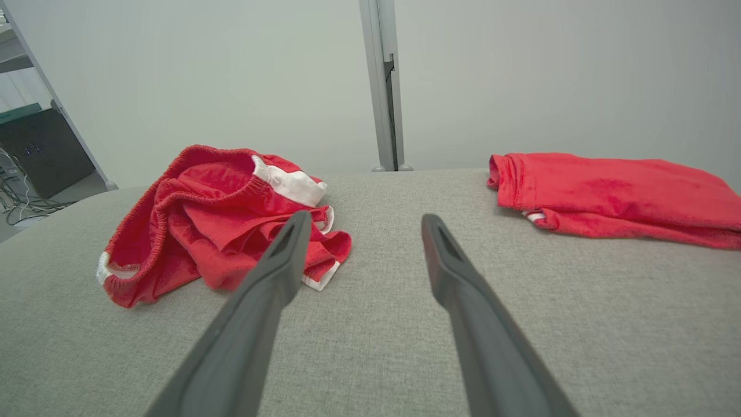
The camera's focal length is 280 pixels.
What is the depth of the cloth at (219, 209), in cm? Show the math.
Real size ≈ 12.8 cm
Edges: (214, 148), (226, 289)
Size in pixels = √((226 - 214)² + (289 - 148)²) = 142 px
Depth = focal length × real size / size in pixels = 280 × 12.8 / 142 = 25.2 cm
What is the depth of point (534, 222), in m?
0.269
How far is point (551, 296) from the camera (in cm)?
20.3
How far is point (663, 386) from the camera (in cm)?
14.6
